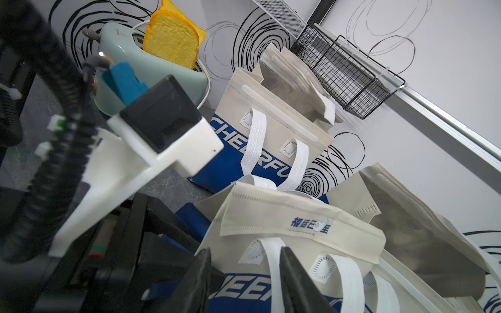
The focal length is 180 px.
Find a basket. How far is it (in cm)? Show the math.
Location: (333, 58)
Edge pixels: (296, 40), (383, 101)
Span in pixels = √((383 − 296)² + (101 − 40)²) = 106 px
Real span ≈ 34.6 cm
Distance from the camera = focal length × real span ÷ span in pixels = 180 × 34.6 ÷ 106 = 58.8 cm
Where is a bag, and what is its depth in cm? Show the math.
Location: (282, 129)
Edge pixels: (210, 121), (298, 185)
Span in pixels = √((298 − 210)² + (185 − 121)²) = 109 px
Real span ≈ 18.1 cm
Distance from the camera = focal length × real span ÷ span in pixels = 180 × 18.1 ÷ 109 = 29.9 cm
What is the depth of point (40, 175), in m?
0.060
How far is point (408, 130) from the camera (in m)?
0.486
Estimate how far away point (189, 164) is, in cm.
9.6
